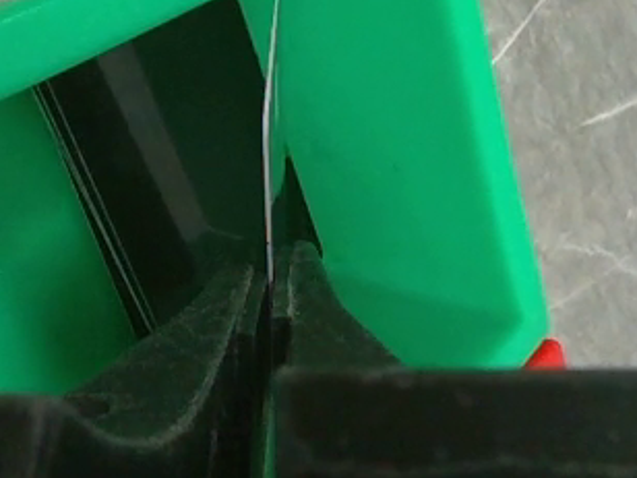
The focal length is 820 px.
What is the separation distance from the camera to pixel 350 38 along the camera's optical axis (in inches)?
6.91

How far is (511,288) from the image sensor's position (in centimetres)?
18.7

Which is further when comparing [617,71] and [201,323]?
[617,71]

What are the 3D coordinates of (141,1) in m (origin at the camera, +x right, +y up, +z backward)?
(-0.025, 0.033, -0.110)

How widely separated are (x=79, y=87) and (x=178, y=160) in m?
0.03

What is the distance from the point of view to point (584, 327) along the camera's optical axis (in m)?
0.38

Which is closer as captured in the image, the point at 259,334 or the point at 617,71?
the point at 259,334

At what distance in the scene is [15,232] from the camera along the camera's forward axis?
0.18 metres

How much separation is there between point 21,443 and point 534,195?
0.32 meters

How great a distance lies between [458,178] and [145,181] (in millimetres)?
72

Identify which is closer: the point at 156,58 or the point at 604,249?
the point at 156,58

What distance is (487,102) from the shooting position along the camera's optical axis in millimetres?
168

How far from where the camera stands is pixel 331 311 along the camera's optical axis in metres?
0.11

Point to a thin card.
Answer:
(269, 106)

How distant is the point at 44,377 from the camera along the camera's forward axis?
7.74 inches

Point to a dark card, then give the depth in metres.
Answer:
[118, 191], 0.189 metres

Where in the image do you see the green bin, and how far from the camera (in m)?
[427, 56], 0.164 m

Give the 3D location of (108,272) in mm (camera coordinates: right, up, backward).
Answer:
(-52, -8, -203)

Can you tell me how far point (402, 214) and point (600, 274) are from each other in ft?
0.70

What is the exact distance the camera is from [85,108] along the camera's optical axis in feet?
0.59
